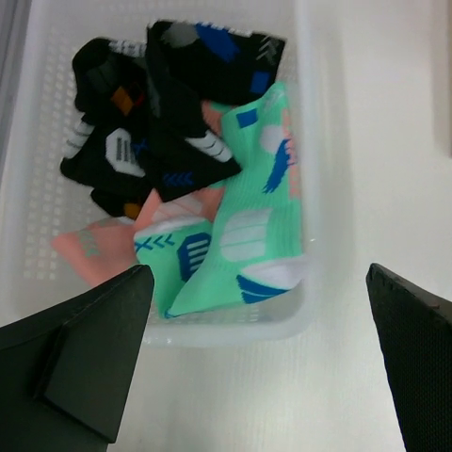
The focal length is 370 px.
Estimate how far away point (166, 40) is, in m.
0.326
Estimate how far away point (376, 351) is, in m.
0.373
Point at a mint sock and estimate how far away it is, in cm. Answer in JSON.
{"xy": [253, 263], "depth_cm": 27.9}
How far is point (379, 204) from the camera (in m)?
0.403
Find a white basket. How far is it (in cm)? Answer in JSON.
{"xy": [25, 278], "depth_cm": 31.3}
